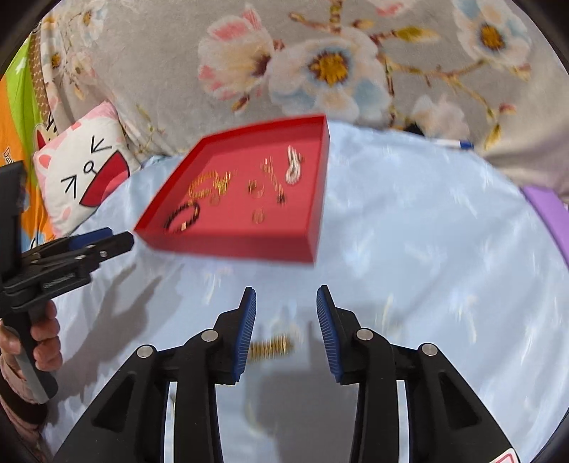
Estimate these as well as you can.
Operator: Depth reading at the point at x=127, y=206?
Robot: 40.0 centimetres.
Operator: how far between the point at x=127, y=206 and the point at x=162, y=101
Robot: 26.9 centimetres.
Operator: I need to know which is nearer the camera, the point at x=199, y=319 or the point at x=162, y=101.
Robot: The point at x=199, y=319.
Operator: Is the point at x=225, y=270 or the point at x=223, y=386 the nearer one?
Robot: The point at x=223, y=386.
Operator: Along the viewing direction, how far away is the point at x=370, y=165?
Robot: 28.9 centimetres.
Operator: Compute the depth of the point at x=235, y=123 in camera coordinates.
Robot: 44.1 centimetres.
